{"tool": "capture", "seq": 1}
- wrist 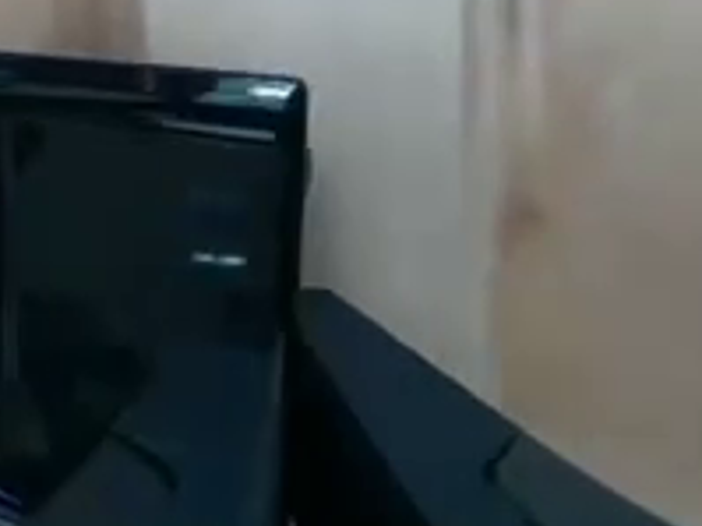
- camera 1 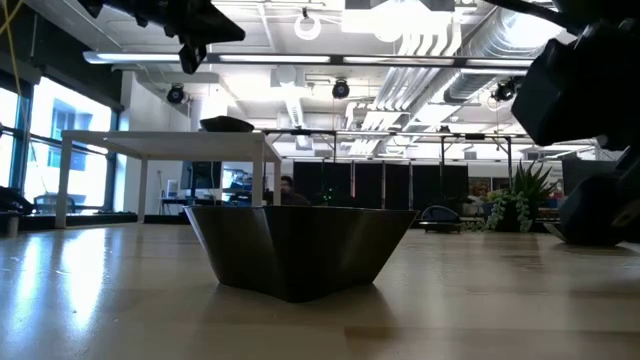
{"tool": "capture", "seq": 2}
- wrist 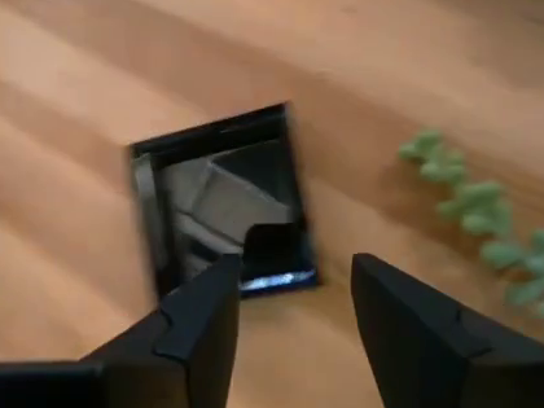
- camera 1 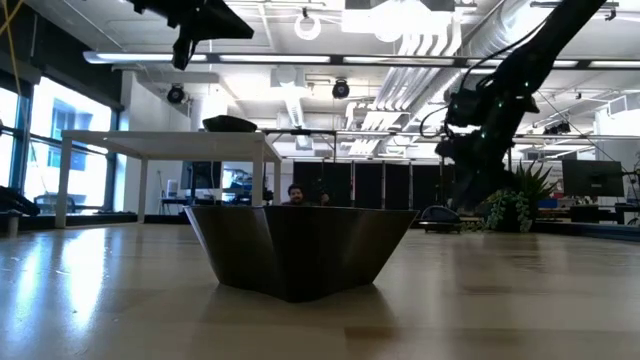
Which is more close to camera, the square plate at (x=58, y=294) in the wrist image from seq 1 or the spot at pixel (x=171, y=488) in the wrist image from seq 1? the spot at pixel (x=171, y=488) in the wrist image from seq 1
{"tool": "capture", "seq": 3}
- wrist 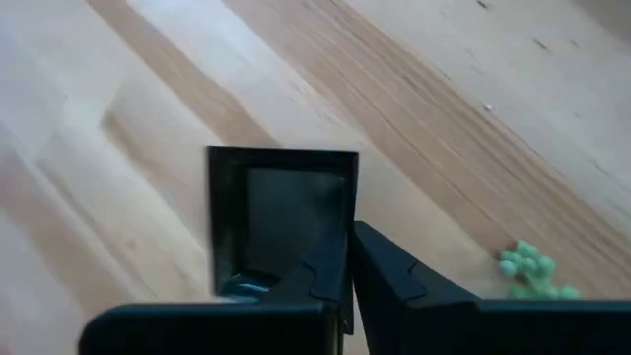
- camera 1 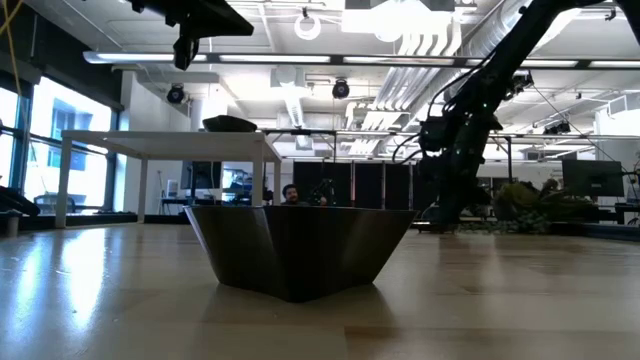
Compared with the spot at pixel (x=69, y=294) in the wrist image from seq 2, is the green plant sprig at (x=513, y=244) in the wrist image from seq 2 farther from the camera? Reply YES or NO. NO
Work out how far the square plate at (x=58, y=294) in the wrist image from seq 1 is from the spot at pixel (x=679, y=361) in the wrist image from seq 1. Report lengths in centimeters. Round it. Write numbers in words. six centimetres
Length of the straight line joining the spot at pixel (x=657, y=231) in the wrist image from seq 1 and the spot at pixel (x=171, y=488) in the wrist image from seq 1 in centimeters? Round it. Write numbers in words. six centimetres
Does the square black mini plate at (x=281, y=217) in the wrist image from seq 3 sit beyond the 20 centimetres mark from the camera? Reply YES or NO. NO
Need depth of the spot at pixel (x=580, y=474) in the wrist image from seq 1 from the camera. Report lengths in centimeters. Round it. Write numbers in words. seven centimetres
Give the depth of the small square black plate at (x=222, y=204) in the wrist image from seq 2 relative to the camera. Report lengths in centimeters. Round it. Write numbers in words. fifteen centimetres
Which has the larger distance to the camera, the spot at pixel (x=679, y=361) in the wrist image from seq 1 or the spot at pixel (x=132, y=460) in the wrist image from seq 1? the spot at pixel (x=679, y=361) in the wrist image from seq 1
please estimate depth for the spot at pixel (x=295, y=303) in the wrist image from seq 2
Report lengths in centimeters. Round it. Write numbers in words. sixteen centimetres
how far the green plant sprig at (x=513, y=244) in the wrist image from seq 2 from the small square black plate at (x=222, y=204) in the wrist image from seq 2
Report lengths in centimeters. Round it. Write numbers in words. ten centimetres
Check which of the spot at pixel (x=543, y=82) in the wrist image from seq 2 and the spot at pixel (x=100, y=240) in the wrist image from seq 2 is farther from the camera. the spot at pixel (x=100, y=240) in the wrist image from seq 2
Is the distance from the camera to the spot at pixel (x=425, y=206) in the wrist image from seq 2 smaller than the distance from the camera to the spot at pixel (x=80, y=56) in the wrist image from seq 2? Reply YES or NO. YES
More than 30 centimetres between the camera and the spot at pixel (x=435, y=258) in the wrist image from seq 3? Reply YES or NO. NO
